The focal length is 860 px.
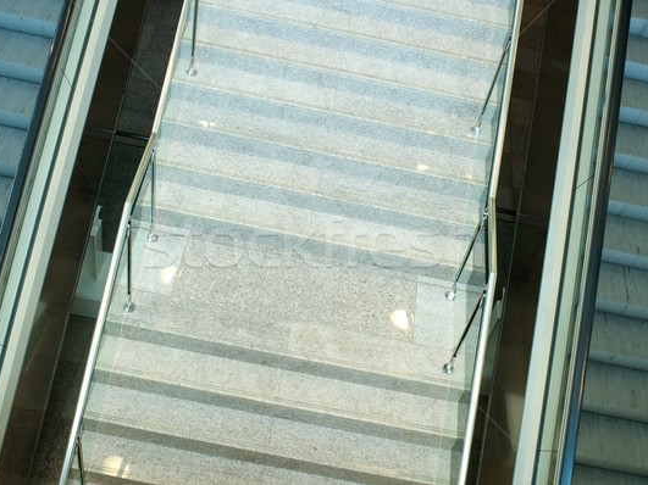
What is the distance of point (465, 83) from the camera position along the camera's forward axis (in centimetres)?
635

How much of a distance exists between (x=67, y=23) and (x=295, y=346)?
8.03 ft

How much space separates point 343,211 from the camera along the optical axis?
19.7ft

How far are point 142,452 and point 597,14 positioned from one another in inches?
159

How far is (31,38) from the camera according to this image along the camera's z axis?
19.7 ft

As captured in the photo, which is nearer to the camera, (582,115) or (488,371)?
(582,115)

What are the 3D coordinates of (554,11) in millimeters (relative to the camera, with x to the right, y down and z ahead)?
(1795, -1800, 6712)

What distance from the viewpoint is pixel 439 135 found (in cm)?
617

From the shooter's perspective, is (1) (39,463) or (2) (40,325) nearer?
(2) (40,325)

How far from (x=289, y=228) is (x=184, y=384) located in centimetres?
128

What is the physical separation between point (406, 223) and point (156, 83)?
2.78 m

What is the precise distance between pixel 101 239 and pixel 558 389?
14.2 feet

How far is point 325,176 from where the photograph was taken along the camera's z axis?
609 cm

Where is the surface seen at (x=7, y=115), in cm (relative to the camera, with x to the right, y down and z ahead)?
(-211, -85, 569)

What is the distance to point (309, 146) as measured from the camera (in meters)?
6.15

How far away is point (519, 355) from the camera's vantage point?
5819mm

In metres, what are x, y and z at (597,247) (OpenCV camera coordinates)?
(1.49, 0.03, 4.69)

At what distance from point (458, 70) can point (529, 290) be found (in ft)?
5.70

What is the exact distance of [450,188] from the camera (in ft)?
19.6

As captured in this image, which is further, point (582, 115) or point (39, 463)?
point (39, 463)

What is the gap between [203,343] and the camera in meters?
5.58
